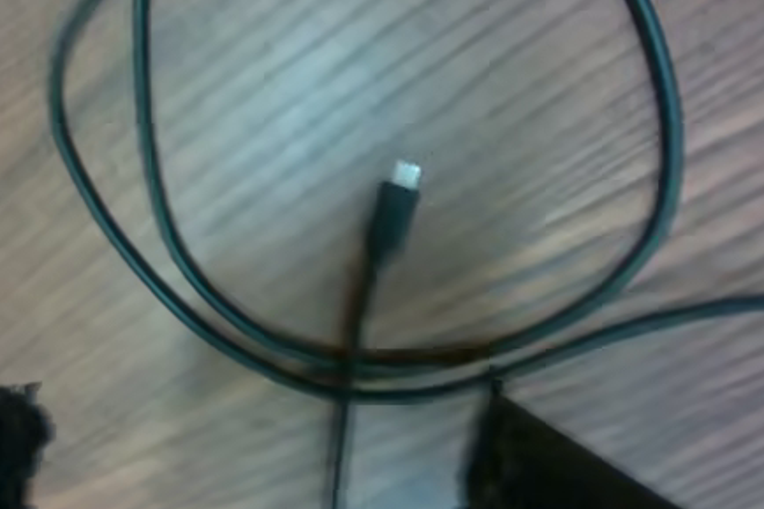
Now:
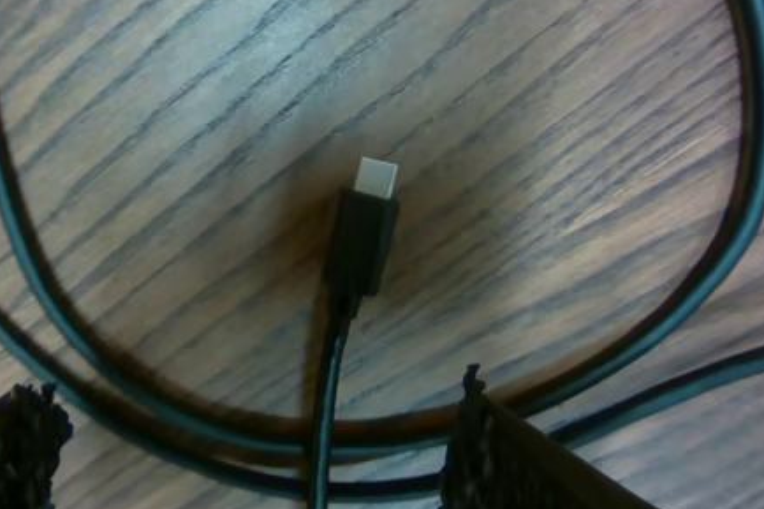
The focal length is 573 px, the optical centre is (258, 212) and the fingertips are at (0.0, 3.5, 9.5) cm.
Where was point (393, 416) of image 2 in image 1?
[405, 349]
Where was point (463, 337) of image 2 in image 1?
[460, 296]
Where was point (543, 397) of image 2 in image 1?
[510, 341]
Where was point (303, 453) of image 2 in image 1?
[339, 366]
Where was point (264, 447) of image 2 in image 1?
[312, 361]
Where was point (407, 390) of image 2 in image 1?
[416, 331]
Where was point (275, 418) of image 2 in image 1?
[323, 344]
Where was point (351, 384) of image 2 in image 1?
[377, 323]
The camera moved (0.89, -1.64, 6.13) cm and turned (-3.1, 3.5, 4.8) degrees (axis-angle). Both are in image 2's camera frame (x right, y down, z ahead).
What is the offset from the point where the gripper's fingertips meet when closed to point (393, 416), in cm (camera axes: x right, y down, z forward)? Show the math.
Match in image 1: (405, 349)
Lens distortion: small
Corrected for the turn = (405, 349) rotated by (3.1, -3.5, -4.8) degrees = (376, 304)
Disparity in y = 304 - 416 = -112 px
Pixels from centre = 304 - 212 = 92 px
Depth = (focal length · move down - pixels from centre · move ahead) / disparity = (573 · (-1.64) - 92 · 6.13) / (-112) = (-939.72 - 563.96) / (-112) = -1503.68 / (-112) = 13.4 cm
Right of the camera = (x - centre x) · depth / focal length = (393 - 258) · 13.4 / 573 = 3.2 cm
Down from the camera = (y - centre y) · depth / focal length = (416 - 212) · 13.4 / 573 = 4.8 cm
Offset = (right, down, depth) - fingertips = (3.2, 4.8, 13.4) - (0.0, 3.5, 9.5) = (3.2, 1.3, 3.9) cm
Is that point where the fingertips would close? no
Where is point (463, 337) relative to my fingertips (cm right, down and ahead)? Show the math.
Match in image 1: (460, 296)
Lens distortion: small
Corrected for the turn = (460, 296) rotated by (3.1, -3.5, -4.8) degrees = (425, 248)
Disparity in y = 248 - 337 = -89 px
Pixels from centre = 248 - 212 = 36 px
Depth = (focal length · move down - pixels from centre · move ahead) / disparity = (573 · (-1.64) - 36 · 6.13) / (-89) = (-939.72 - 220.68) / (-89) = -1160.4 / (-89) = 13.0 cm
Right of the camera = (x - centre x) · depth / focal length = (463 - 258) · 13.0 / 573 = 4.7 cm
Down from the camera = (y - centre y) · depth / focal length = (337 - 212) · 13.0 / 573 = 2.8 cm
Offset = (right, down, depth) - fingertips = (4.7, 2.8, 13.0) - (0.0, 3.5, 9.5) = (4.7, -0.7, 3.5) cm
Is that point where the fingertips would close? no
